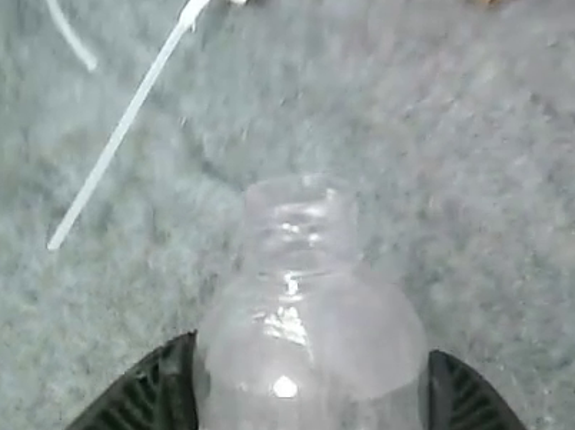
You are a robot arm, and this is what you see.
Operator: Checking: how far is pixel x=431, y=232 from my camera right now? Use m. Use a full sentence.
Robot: Pixel x=431, y=232 sits 0.221 m from the camera.
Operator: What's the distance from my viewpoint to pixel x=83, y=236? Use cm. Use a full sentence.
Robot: Pixel x=83, y=236 appears at a camera distance of 21.3 cm.
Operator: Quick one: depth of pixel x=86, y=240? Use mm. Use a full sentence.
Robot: From where the picture was taken, pixel x=86, y=240 is about 213 mm away.
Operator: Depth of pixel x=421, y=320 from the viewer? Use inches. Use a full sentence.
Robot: The camera sees pixel x=421, y=320 at a depth of 8.7 in.
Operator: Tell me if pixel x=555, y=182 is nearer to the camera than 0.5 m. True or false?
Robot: true
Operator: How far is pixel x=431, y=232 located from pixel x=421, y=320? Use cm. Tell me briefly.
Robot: Straight-line distance, pixel x=431, y=232 to pixel x=421, y=320: 3.1 cm.
